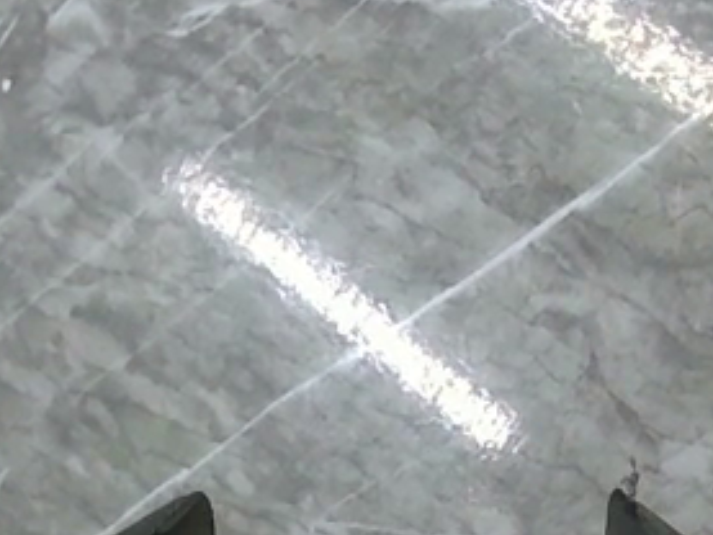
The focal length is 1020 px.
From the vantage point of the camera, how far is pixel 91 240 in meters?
0.33

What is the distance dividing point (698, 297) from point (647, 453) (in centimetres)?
4.0

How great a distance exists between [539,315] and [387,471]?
0.202 ft

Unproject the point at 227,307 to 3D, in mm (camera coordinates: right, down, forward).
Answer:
(-37, 12, 303)

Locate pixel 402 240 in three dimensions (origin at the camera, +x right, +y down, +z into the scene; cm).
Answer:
(1.3, -0.7, 27.6)

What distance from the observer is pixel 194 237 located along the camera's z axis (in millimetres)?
309

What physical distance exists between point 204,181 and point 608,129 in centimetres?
12.1

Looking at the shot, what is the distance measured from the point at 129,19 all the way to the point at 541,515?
19.2 cm

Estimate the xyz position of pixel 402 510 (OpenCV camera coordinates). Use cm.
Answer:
(1.3, 6.7, 27.4)

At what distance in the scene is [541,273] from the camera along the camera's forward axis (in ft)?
0.84

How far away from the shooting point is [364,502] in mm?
280

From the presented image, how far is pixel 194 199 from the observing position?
309mm

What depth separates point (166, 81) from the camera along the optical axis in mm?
315

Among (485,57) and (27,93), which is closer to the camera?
(485,57)

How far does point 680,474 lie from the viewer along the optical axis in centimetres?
23.8

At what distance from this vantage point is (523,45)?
26.2 cm

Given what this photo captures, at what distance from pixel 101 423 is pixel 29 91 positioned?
10.8 cm

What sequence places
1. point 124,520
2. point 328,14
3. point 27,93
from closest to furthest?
point 328,14 < point 124,520 < point 27,93

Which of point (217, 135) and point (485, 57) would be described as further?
point (217, 135)

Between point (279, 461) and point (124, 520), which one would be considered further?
point (124, 520)

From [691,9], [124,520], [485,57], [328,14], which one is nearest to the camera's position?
[691,9]

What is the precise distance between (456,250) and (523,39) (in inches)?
2.19

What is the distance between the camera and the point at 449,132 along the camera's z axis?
27.1 cm
